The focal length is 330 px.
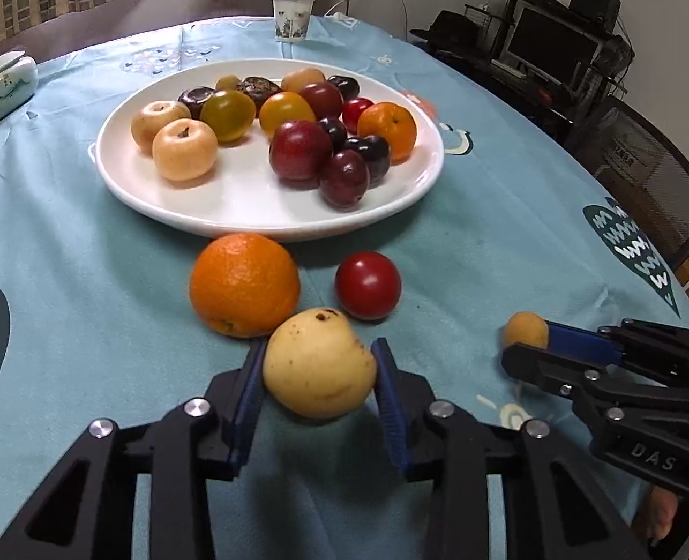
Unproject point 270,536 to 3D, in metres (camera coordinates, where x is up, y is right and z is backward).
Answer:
(-0.096, -0.025, -0.092)

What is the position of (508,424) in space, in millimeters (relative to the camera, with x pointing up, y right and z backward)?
(-71, 81, -136)

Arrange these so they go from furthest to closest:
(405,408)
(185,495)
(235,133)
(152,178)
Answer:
(235,133)
(152,178)
(405,408)
(185,495)

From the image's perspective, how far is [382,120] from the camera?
209 mm

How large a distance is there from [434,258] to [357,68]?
0.326 metres

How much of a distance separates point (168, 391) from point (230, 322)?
43mm

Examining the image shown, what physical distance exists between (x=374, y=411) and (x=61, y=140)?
0.348 metres

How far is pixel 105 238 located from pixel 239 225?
0.097 metres

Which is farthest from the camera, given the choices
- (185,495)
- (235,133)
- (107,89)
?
(107,89)

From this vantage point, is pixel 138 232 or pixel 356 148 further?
pixel 356 148

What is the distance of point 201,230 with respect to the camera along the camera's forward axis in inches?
5.33

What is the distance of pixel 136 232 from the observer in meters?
0.163

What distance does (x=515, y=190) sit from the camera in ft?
0.847

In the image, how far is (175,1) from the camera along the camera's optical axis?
0.669 meters

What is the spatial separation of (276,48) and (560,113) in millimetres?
841

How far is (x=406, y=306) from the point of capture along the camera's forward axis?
0.554 feet

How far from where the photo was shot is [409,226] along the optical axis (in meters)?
0.207

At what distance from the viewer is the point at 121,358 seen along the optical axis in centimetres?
12.1

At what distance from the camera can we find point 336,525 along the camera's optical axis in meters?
0.099

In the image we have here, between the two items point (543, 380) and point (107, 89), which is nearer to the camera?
point (543, 380)

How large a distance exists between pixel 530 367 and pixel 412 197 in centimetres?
10.6

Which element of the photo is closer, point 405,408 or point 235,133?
point 405,408

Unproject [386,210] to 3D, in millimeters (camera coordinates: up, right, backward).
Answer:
(34, 21, -158)
